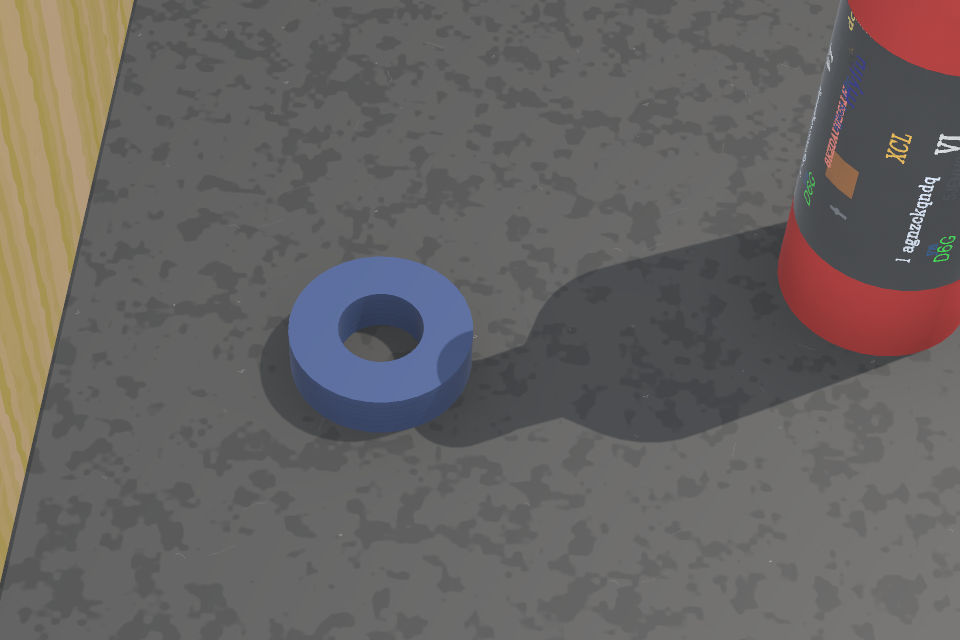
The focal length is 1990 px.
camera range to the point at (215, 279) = 77.5cm
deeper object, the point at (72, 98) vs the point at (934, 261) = the point at (72, 98)
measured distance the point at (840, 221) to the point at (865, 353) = 6.8cm
